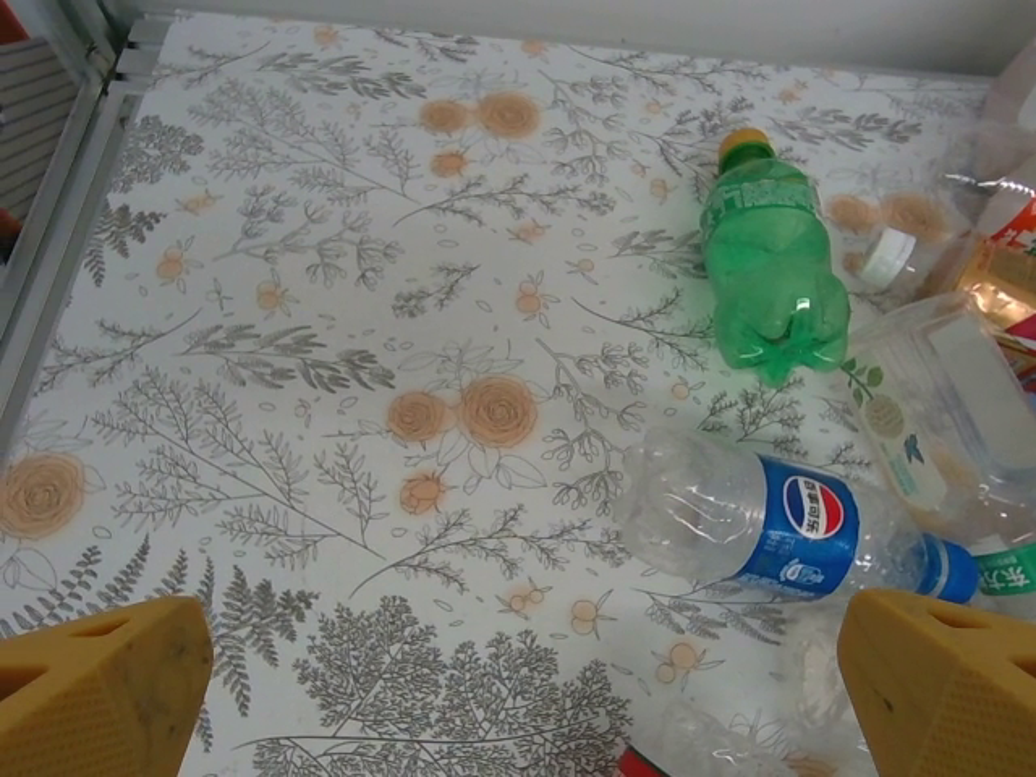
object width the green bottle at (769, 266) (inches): 2
